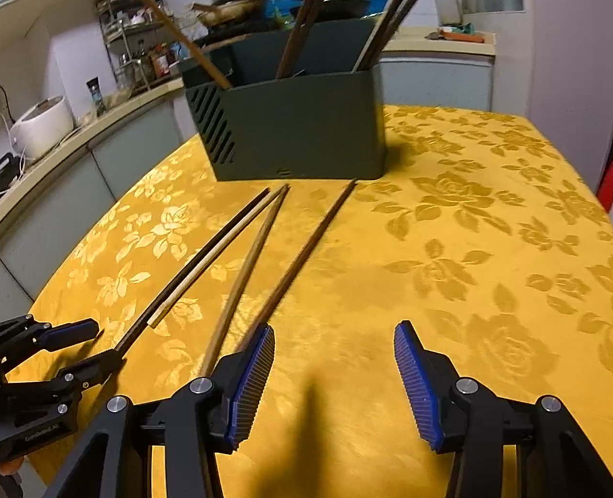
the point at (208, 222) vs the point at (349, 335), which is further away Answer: the point at (208, 222)
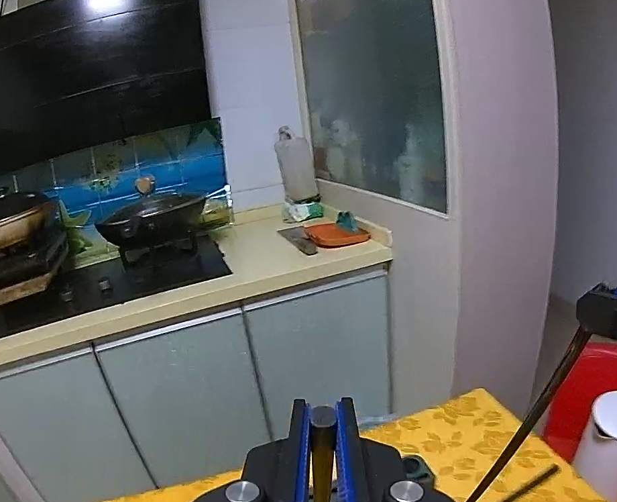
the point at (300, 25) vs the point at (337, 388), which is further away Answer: the point at (300, 25)
